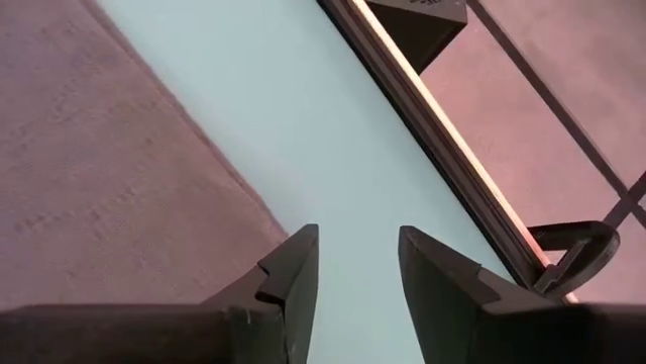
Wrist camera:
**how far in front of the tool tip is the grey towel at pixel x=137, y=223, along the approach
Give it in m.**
About 0.12 m.

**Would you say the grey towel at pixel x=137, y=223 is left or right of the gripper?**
For the grey towel at pixel x=137, y=223, it's left.

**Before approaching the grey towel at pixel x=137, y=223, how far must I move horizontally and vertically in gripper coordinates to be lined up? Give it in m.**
Move 0.15 m left and 0.06 m down.

